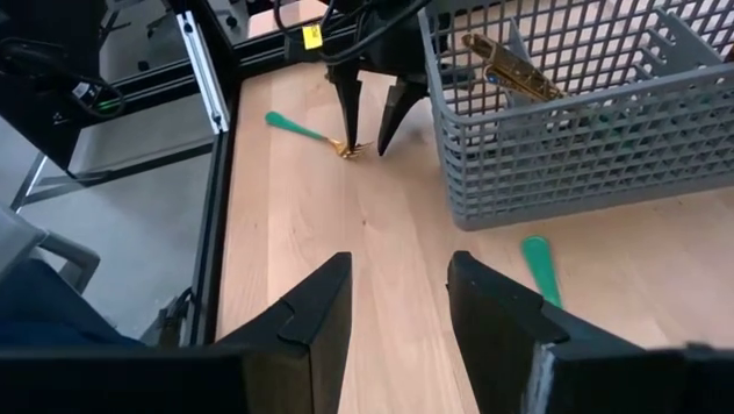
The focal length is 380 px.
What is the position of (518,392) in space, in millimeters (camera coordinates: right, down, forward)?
(27, 34, 68)

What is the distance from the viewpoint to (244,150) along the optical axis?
45.6cm

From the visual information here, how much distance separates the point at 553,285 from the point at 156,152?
6.610ft

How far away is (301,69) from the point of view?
1.725ft

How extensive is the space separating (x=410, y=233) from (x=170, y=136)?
1.94 m

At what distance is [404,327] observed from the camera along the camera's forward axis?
0.958ft

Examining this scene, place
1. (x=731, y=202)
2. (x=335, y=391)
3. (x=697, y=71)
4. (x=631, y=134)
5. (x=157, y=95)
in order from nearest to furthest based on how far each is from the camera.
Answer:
(x=335, y=391) → (x=697, y=71) → (x=631, y=134) → (x=731, y=202) → (x=157, y=95)

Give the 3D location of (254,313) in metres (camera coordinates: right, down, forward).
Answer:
(-0.098, 0.093, 0.330)

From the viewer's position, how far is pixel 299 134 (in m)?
0.45

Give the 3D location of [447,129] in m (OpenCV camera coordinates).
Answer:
(0.051, -0.049, 0.239)

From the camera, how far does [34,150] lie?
2.15 meters

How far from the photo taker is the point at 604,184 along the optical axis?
0.29 metres

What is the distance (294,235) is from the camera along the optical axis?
1.203 feet

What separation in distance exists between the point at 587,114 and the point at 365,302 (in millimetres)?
209

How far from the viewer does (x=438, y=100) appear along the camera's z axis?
0.23 metres

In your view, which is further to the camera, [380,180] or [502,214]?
[380,180]

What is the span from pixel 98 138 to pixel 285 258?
2247mm

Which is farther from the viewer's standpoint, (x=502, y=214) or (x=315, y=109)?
(x=315, y=109)

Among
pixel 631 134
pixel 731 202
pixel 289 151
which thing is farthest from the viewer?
pixel 289 151

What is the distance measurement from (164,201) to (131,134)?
633 mm

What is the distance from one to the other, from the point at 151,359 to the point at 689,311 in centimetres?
33.0

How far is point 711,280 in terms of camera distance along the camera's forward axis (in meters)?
0.26

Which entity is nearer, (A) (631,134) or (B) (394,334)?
(A) (631,134)
